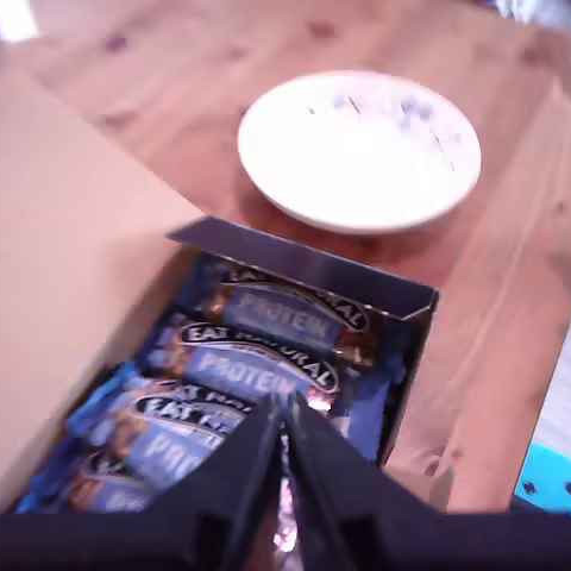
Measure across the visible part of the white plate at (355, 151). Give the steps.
True size ≈ 19.2 cm
Opposite edges: (239, 152), (479, 152)
Size in pixels = 479 − 239 = 240 px
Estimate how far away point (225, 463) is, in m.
0.095
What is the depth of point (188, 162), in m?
0.483
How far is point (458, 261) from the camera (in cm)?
41.0
